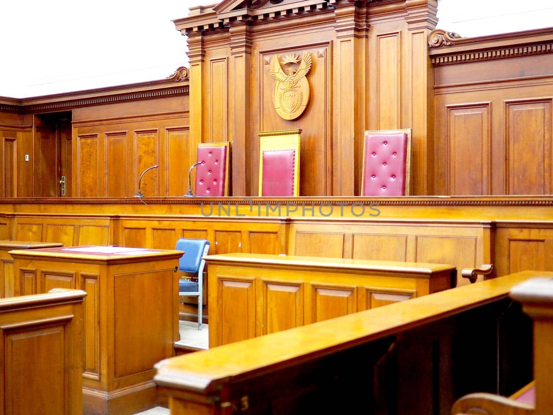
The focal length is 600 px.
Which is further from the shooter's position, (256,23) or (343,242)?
(256,23)

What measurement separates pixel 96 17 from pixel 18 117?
199 cm

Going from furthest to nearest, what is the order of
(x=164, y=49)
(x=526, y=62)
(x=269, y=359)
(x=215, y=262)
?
(x=164, y=49)
(x=526, y=62)
(x=215, y=262)
(x=269, y=359)

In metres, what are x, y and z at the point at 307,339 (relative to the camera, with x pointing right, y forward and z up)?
(0.07, 1.29, -0.28)

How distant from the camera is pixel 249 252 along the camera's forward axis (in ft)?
15.1

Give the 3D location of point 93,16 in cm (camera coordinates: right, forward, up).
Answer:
(-269, 895, 281)

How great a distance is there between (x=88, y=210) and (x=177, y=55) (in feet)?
9.57

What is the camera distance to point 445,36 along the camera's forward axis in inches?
222

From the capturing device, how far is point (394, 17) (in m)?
5.89

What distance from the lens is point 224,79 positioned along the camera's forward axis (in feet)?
22.8

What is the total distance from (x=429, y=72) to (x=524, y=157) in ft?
3.98

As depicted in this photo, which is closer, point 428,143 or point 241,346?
point 241,346

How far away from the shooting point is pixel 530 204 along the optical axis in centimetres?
355

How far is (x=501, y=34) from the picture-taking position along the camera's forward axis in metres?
5.36

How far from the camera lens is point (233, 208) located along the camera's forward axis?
4.96 metres

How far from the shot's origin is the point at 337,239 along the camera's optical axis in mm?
4031

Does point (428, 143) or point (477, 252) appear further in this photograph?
point (428, 143)

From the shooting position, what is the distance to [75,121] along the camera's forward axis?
889 centimetres

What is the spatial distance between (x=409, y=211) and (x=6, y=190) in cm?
714

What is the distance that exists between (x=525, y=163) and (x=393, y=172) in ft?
3.88

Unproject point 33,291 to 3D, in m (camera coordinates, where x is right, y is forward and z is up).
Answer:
(-1.60, 4.01, -0.55)

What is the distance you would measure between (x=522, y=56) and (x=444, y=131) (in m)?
0.96

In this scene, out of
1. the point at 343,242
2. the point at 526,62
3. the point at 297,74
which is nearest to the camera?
the point at 343,242
